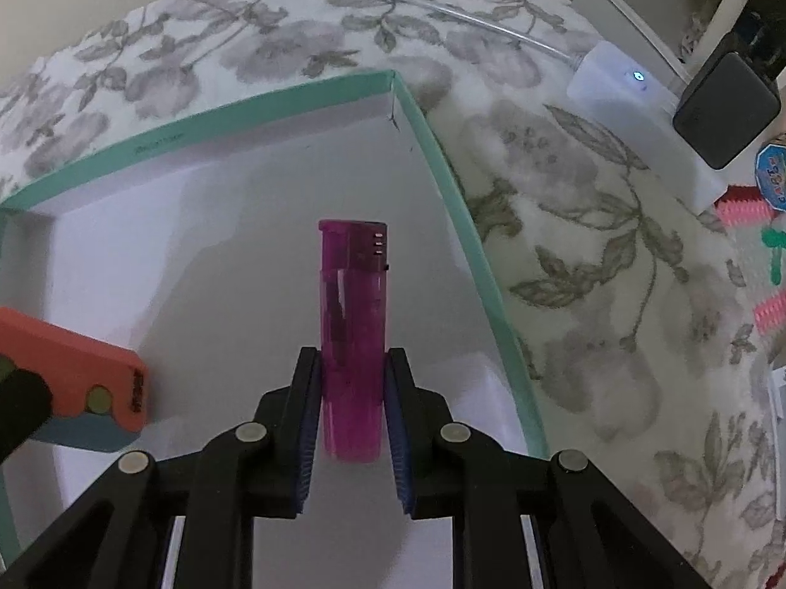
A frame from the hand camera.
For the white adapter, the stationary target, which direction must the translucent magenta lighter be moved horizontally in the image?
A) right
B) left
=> A)
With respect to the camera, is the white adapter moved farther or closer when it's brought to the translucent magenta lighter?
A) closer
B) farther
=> A)
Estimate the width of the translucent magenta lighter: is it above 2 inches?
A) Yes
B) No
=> B)
